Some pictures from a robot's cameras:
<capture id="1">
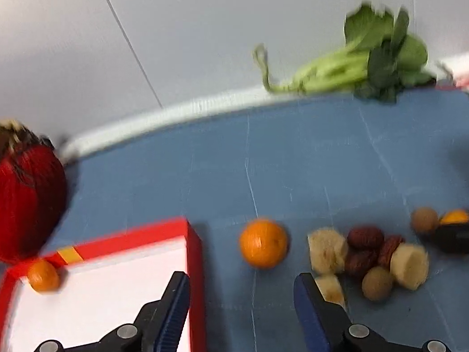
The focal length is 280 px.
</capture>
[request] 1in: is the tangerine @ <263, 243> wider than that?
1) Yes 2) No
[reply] 1)
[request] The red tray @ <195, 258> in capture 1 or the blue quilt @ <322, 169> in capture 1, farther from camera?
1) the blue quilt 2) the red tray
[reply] 1)
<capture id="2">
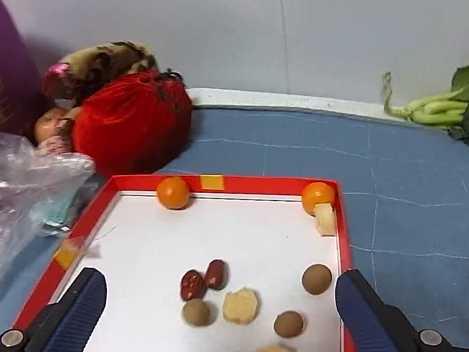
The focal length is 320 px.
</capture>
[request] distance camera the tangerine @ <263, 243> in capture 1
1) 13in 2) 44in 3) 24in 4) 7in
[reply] 4)
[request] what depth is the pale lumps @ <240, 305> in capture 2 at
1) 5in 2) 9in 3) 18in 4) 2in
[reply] 2)
